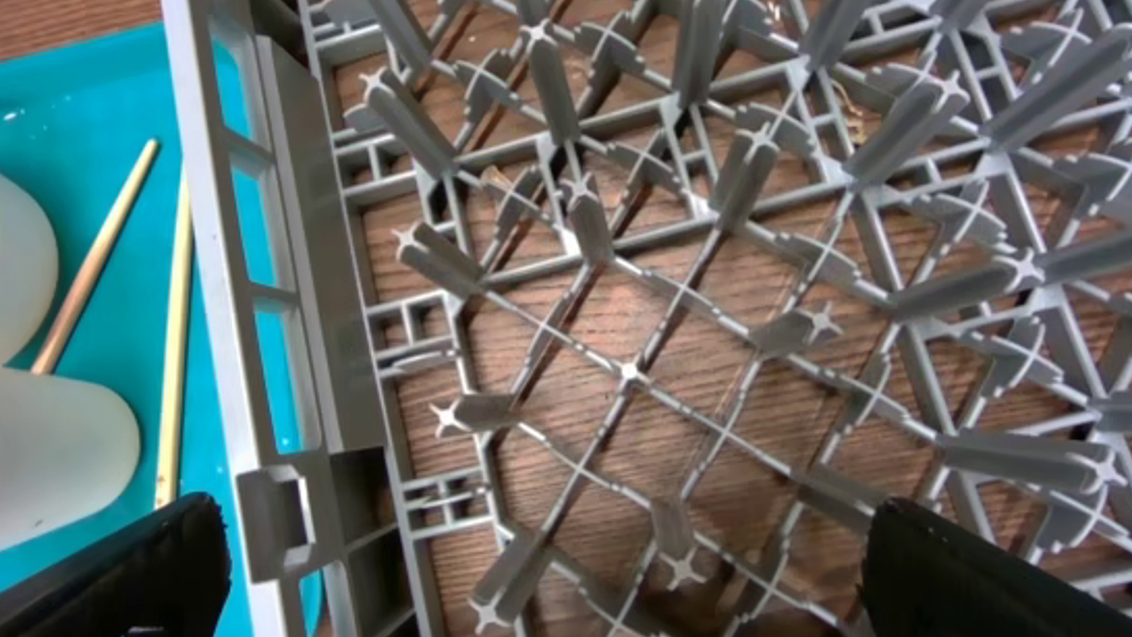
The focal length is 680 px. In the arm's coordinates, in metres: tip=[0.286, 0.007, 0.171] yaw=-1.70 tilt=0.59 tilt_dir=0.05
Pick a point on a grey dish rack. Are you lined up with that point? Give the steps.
Grey dish rack: pixel (716, 227)
Going straight down, the gripper lands at: (596, 443)
Gap right in the picture ≈ 0.049 m
Gap up in the picture ≈ 0.084 m
Picture right, in the arm's axes = (cos(yaw), sin(yaw)) = (cos(-1.70), sin(-1.70)) = (-0.129, -0.992)
Picture up, in the arm's axes = (-sin(yaw), cos(yaw)) = (0.992, -0.129)
Move = gap right × picture right + gap up × picture up = 0.049 × (-0.129, -0.992) + 0.084 × (0.992, -0.129) = (0.077, -0.059) m
Goal = tip + move = (0.286, 0.007) + (0.077, -0.059) = (0.363, -0.052) m
Distance to move = √(0.077² + (-0.059)²) = 0.097 m
Lined up (within 0.02 m)? 0.097 ≥ 0.02, so no
